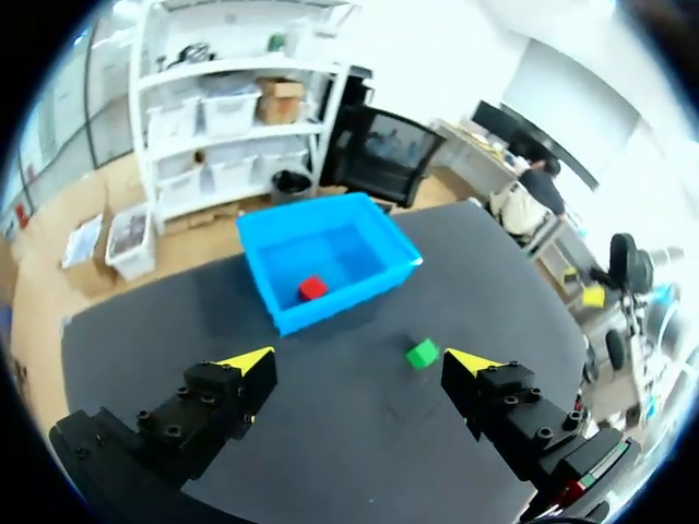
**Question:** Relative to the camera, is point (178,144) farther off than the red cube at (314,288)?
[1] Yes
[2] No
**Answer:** 1

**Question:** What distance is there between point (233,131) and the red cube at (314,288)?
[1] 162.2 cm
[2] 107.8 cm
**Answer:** 2

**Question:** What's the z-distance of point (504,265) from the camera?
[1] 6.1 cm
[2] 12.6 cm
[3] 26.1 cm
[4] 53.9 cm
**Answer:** 4

